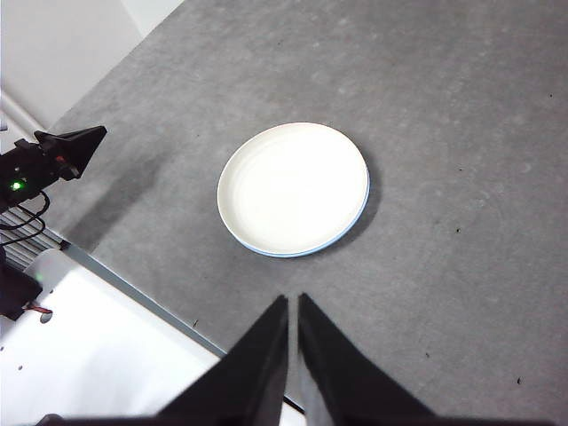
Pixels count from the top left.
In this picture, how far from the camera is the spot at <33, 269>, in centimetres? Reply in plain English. The camera sees the spot at <33, 269> at a depth of 59.6cm.
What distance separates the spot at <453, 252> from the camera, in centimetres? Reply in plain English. The spot at <453, 252> lies at roughly 44.9cm from the camera.
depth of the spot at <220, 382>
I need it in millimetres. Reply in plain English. The spot at <220, 382> sits 76mm from the camera.
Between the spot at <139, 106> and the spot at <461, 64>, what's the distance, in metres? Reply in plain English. In the real scene, the spot at <139, 106> and the spot at <461, 64> are separated by 0.555m, point to point.
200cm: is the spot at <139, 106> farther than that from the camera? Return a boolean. false
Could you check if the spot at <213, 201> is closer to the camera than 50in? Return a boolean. true
